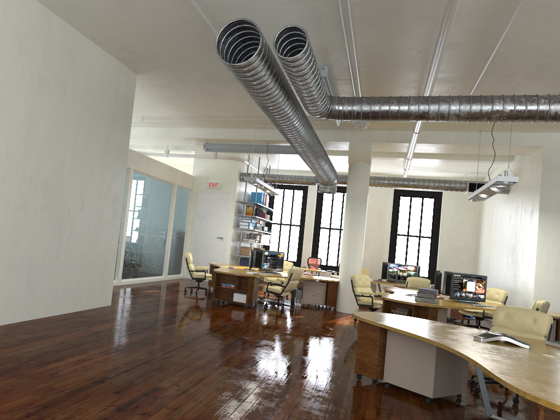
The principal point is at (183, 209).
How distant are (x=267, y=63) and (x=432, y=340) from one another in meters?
3.32

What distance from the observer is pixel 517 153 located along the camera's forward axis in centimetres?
1115

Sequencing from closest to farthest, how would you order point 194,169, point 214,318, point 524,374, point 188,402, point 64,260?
1. point 524,374
2. point 188,402
3. point 64,260
4. point 214,318
5. point 194,169

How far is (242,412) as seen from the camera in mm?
4169

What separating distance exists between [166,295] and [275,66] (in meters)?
6.93

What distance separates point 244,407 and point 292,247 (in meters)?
21.2

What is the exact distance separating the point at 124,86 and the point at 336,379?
20.1 feet

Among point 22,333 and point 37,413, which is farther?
point 22,333

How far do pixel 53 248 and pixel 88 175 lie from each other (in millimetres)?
1417

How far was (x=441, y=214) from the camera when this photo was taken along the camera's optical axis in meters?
17.2

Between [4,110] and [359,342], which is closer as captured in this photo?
[359,342]

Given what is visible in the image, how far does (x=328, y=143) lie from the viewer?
40.1 feet

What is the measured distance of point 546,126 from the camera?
984 centimetres

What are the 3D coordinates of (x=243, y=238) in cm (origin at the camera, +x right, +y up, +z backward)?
(217, -101, -1743)

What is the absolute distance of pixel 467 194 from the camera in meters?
16.8

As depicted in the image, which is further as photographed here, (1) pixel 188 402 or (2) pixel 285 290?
(2) pixel 285 290

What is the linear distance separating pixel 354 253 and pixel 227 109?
184 inches

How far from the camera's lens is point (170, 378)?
4.92m

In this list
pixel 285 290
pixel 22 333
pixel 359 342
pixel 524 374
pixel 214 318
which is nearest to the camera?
pixel 524 374

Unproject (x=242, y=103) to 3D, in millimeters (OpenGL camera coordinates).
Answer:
(1294, 2317, -10563)

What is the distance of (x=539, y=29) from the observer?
5960 mm

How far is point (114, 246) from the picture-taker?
9063 millimetres

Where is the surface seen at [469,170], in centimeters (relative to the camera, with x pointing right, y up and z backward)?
(903, 125, -1529)
